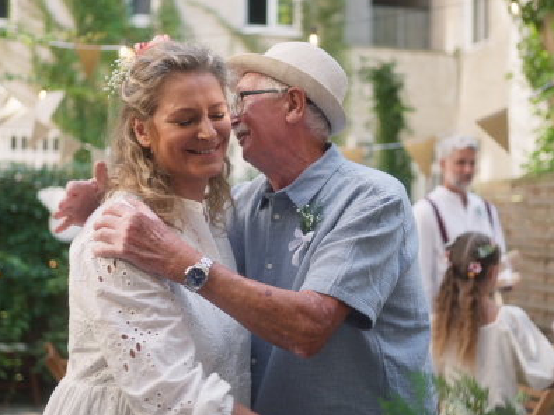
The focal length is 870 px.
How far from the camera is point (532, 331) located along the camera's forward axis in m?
4.29

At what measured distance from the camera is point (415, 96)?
1603 cm

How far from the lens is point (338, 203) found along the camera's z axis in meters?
2.28

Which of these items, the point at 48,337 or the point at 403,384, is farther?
the point at 48,337

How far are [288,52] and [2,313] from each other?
730cm

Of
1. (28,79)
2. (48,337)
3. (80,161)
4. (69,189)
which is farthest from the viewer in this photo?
(28,79)

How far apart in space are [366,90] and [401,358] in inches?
547

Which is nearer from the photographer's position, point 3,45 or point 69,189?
point 69,189

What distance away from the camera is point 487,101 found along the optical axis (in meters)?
15.2

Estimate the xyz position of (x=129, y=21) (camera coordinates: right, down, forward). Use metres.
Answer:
(-2.47, -3.12, 14.62)

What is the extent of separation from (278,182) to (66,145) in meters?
5.38

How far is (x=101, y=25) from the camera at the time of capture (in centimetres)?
1437

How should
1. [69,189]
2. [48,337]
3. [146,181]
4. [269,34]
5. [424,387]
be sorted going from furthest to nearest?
1. [269,34]
2. [48,337]
3. [69,189]
4. [146,181]
5. [424,387]

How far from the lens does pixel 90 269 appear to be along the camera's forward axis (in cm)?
190

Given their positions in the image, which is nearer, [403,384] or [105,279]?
[105,279]

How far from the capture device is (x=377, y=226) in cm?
219

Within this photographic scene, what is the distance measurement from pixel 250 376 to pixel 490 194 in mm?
6423

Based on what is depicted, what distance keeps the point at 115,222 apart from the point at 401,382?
2.87 ft

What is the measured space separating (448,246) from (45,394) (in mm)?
5764

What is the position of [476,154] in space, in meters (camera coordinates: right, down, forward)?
(1.35, -0.36, 5.88)

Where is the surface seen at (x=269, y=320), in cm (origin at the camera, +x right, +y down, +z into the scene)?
(-2, 25, 195)

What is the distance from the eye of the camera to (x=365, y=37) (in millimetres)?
16455

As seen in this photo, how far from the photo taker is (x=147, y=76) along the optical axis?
211 centimetres
